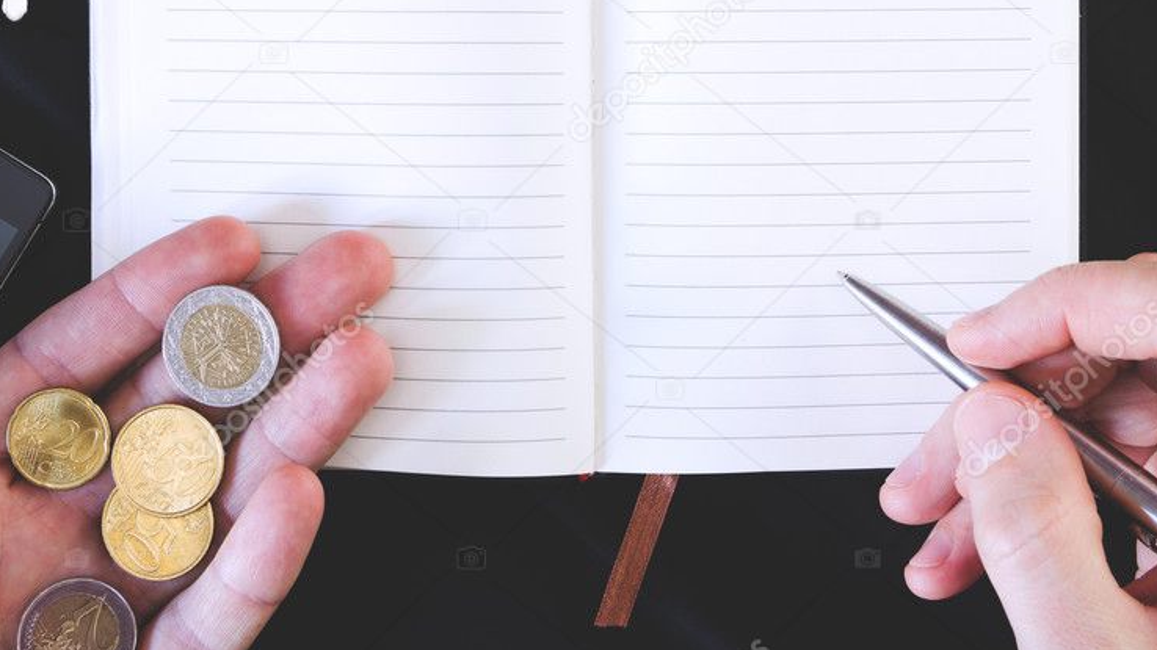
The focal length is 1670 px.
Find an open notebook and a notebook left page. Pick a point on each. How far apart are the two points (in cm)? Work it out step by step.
Open notebook: at (604, 101), depth: about 38.7 cm
Notebook left page: at (364, 90), depth: about 38.4 cm
Offset across the image: about 5.5 cm
Depth offset = 38.7 - 38.4 = 0.3 cm
Total distance = sqrt(offset across the image^2 + depth offset^2) = sqrt(5.5^2 + 0.3^2) = 5.5 cm
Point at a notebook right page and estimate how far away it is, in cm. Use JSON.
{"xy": [820, 111], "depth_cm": 39.2}
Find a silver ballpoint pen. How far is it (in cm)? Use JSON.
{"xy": [1138, 498], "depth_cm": 32.5}
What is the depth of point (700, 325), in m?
0.391
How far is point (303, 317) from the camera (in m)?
0.379
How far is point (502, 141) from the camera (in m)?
0.383
